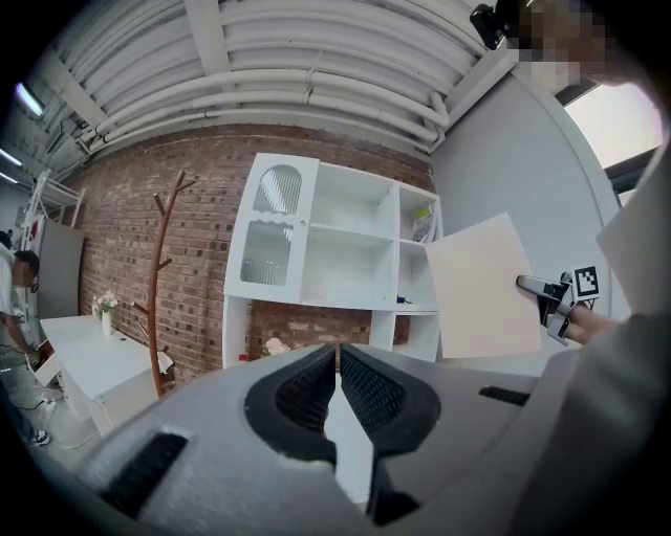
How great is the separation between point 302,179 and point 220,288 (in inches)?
29.85

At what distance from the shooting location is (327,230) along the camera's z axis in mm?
663

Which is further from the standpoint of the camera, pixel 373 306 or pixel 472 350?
pixel 373 306

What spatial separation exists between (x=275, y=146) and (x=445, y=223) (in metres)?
1.426

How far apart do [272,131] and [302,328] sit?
4.785ft

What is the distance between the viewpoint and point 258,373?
0.067 metres

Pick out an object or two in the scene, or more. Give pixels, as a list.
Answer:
- board (482, 288)

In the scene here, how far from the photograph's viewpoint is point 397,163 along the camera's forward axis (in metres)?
1.132

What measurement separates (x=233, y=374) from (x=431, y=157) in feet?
6.184

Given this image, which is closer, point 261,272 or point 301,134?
point 261,272

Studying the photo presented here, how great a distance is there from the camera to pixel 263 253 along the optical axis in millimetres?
572

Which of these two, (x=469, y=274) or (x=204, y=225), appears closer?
(x=469, y=274)

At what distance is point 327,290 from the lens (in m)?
0.840

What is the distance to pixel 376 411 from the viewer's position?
0.213 feet

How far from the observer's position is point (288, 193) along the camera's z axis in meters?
0.608

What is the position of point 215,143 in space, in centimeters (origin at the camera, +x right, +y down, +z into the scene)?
(-93.2, -96.3, 86.2)

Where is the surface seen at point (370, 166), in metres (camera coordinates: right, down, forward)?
(0.270, -0.768, 1.074)

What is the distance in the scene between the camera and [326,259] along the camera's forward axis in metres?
0.854
